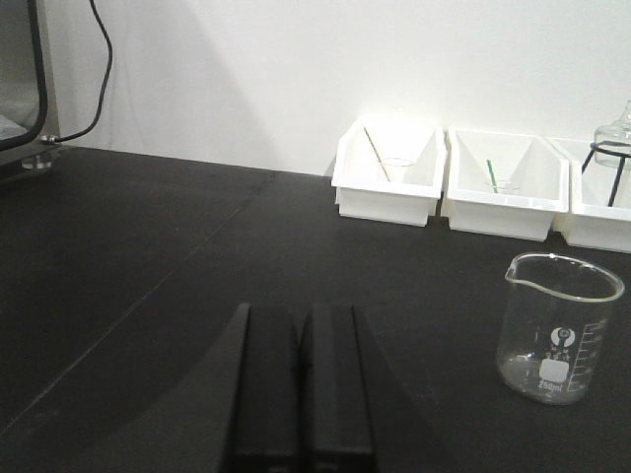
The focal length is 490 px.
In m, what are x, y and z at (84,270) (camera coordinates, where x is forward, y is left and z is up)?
(0.535, 0.240, -0.061)

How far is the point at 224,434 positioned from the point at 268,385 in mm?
18

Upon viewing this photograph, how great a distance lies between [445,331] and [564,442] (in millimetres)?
140

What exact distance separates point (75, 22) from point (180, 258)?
61.6cm

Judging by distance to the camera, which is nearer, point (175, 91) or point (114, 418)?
point (114, 418)

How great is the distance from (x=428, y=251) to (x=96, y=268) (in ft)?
1.314

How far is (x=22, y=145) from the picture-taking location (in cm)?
81.3

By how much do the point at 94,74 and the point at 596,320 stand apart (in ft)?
3.059

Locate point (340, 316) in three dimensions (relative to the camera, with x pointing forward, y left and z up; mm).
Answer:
(106, -8, -22)

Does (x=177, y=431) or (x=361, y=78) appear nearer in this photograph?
(x=177, y=431)

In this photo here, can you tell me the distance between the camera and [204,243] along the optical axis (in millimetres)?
618

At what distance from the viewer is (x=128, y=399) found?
14.07 inches

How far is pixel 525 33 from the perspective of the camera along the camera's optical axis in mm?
795

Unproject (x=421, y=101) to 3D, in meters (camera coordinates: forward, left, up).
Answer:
(0.861, -0.205, 0.200)

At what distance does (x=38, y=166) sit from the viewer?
865 millimetres

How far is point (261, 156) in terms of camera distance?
0.951 meters

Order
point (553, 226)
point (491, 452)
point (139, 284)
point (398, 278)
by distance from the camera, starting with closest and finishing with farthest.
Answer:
point (491, 452), point (139, 284), point (398, 278), point (553, 226)

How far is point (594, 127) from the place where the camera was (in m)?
0.824

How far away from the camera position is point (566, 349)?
1.176 feet

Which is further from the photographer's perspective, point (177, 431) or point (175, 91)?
point (175, 91)

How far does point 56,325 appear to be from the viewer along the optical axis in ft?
1.436

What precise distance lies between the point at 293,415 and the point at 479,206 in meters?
0.657

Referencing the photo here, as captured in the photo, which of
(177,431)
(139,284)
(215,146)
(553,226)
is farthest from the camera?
(215,146)
